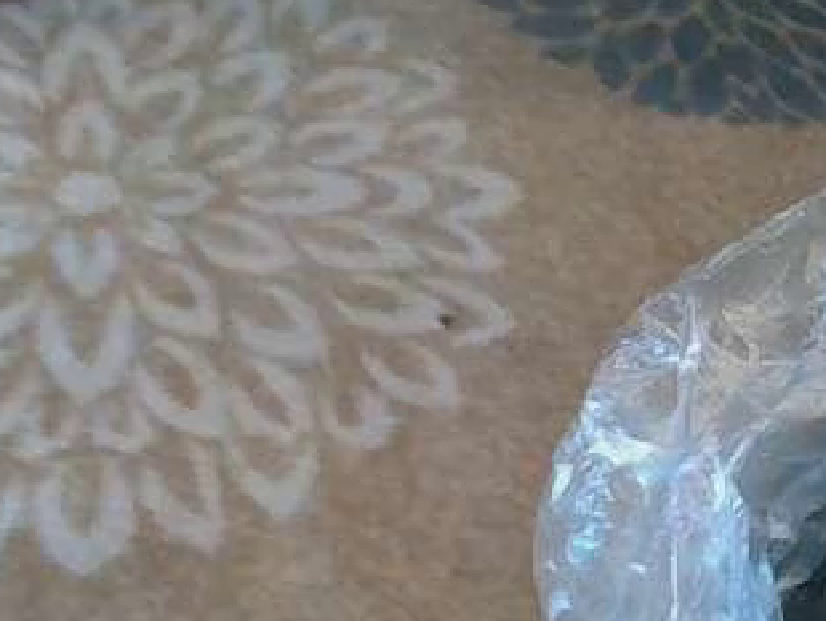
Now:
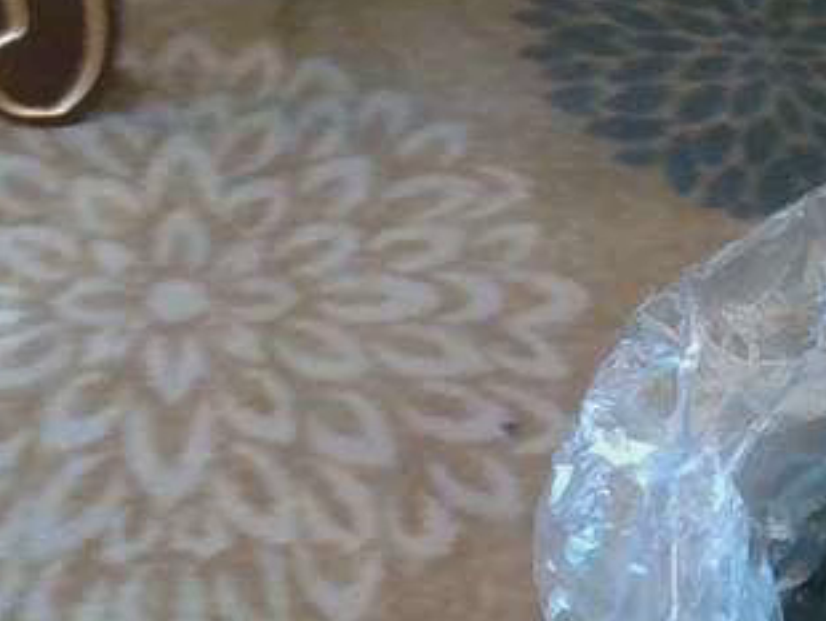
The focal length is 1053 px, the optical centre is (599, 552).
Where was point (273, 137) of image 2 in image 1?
[182, 28]
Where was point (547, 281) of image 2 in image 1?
[478, 175]
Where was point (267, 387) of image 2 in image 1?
[188, 281]
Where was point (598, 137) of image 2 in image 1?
[523, 33]
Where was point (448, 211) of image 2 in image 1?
[372, 105]
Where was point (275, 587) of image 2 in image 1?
[205, 481]
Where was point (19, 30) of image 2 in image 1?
out of view
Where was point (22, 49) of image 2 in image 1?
out of view
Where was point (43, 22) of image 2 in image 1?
out of view
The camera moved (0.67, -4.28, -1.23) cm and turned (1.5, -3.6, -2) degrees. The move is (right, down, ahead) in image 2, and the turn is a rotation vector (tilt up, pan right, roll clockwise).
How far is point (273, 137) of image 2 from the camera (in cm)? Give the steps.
In image 1: (182, 28)
Lens distortion: small
Corrected for the turn = (182, 28) rotated by (-1.5, 3.6, 2) degrees = (279, 60)
Disparity in y = 60 − 137 = -77 px
Pixels from centre = 60 − 552 = -492 px
Depth = (focal length × move down − pixels from centre × move ahead) ÷ disparity = (1053 × (-4.28) − (-492) × (-1.23)) ÷ (-77) = (-4506.84 − 605.16) ÷ (-77) = -5112 ÷ (-77) = 66.4 cm
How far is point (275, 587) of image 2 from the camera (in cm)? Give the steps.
In image 1: (205, 481)
Lens distortion: small
Corrected for the turn = (205, 481) rotated by (-1.5, 3.6, 2) degrees = (281, 498)
Disparity in y = 498 − 587 = -89 px
Pixels from centre = 498 − 552 = -54 px
Depth = (focal length × move down − pixels from centre × move ahead) ÷ disparity = (1053 × (-4.28) − (-54) × (-1.23)) ÷ (-89) = (-4506.84 − 66.42) ÷ (-89) = -4573.26 ÷ (-89) = 51.4 cm
